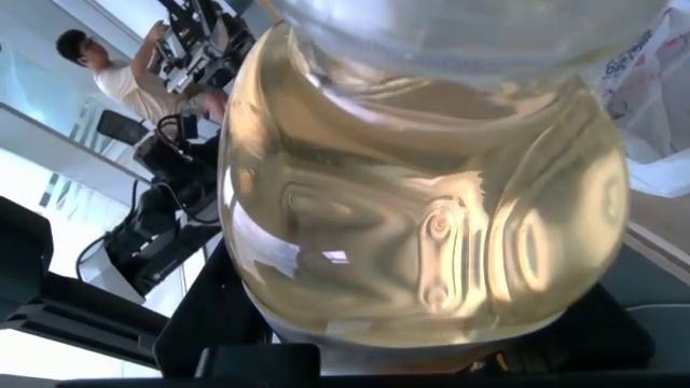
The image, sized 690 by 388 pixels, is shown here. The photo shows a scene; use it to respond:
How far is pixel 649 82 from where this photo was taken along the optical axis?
0.546m

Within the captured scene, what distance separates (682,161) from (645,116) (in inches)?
7.38

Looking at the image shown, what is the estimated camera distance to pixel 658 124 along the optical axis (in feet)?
1.728

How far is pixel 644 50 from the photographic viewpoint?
52.9 centimetres

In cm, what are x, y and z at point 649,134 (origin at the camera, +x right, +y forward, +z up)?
(46.0, 52.5, 8.7)

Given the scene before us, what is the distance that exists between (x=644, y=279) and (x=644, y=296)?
0.048m

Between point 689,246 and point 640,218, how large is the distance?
2.27 inches

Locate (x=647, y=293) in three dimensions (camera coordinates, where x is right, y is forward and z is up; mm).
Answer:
(834, 959, -280)

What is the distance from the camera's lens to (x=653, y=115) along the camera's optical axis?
0.535m

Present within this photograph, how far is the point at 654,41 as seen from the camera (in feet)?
1.714

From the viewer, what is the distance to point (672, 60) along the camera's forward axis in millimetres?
530

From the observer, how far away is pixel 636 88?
54.8 cm

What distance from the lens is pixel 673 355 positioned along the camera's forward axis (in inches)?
34.71

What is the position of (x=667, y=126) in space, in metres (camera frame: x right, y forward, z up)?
(0.480, 0.518, 0.097)

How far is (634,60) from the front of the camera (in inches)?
21.02
